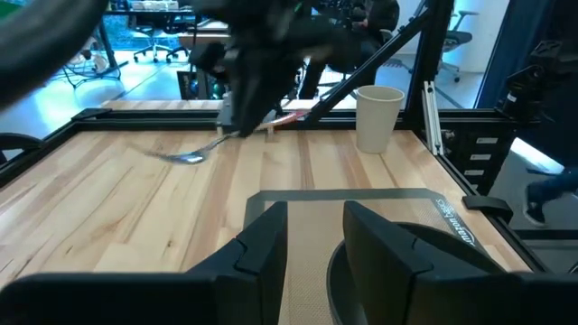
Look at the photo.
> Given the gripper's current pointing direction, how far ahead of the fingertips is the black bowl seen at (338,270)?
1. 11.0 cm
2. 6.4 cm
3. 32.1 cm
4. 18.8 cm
1.
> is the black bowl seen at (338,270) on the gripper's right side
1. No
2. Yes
2.
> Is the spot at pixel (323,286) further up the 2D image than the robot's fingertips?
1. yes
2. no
2.
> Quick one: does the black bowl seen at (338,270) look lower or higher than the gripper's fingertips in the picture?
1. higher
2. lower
2.
